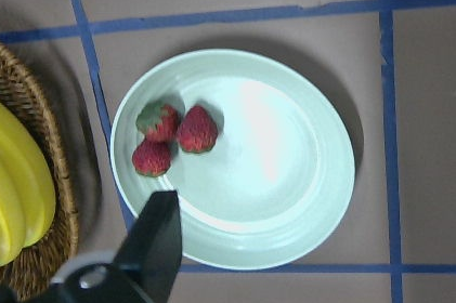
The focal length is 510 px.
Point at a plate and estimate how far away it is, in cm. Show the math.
Pixel: (265, 197)
Endpoints: (137, 81), (329, 233)
Apparent span = √((329 - 137)² + (233 - 81)²) = 245 px
Real span ≈ 19.5 cm
Depth = focal length · real span / apparent span = 510 · 19.5 / 245 = 40.6 cm
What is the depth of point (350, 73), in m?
0.389
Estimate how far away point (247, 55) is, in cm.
36.8
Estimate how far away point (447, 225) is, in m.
0.423
